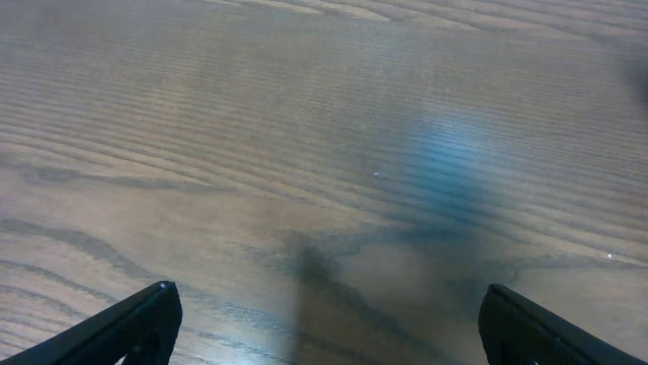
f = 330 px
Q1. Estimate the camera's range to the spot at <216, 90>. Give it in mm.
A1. 261 mm.

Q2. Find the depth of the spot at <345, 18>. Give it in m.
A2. 0.288 m.

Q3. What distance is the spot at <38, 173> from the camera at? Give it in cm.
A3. 23.9 cm.

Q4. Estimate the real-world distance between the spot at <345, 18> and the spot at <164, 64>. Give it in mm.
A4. 161 mm.

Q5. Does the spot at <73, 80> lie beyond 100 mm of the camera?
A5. Yes.

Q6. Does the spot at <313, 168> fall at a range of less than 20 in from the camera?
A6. Yes.

